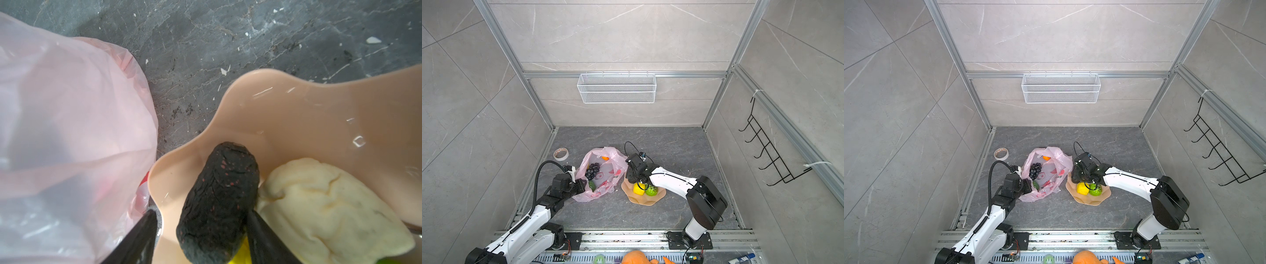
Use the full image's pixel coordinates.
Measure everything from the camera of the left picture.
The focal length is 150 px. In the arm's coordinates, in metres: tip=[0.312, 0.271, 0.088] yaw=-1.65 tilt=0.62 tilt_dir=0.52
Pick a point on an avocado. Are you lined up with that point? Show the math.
Avocado: at (216, 194)
Spot straight below the gripper: (201, 215)
Gap right in the picture ≈ 0.010 m
Gap up in the picture ≈ 0.013 m
Picture right, in the arm's axes = (cos(yaw), sin(yaw)) = (cos(-1.65), sin(-1.65)) = (-0.079, -0.997)
Picture up, in the arm's axes = (-sin(yaw), cos(yaw)) = (0.997, -0.079)
Move = gap right × picture right + gap up × picture up = 0.010 × (-0.079, -0.997) + 0.013 × (0.997, -0.079) = (0.012, -0.011) m
Goal = tip + move = (0.312, 0.271) + (0.012, -0.011) = (0.324, 0.260) m
Distance to move = √(0.012² + (-0.011)²) = 0.016 m
Lined up (within 0.02 m)? 0.016 < 0.02, so yes
